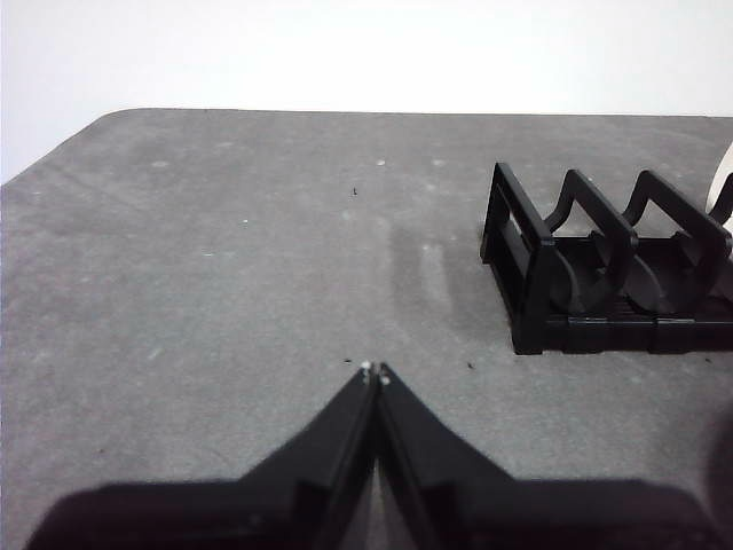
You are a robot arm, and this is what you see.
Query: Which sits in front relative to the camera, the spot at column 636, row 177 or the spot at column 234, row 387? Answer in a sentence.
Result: The nearer to the camera, of the spot at column 636, row 177 and the spot at column 234, row 387, is the spot at column 234, row 387.
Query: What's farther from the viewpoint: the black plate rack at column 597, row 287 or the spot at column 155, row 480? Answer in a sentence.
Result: Comparing how far the black plate rack at column 597, row 287 and the spot at column 155, row 480 are from the camera, the farther is the black plate rack at column 597, row 287.
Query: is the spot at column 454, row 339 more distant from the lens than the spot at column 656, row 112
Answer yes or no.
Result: no
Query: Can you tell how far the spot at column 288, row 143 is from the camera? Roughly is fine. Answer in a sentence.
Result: The estimated depth of the spot at column 288, row 143 from the camera is 62 cm.
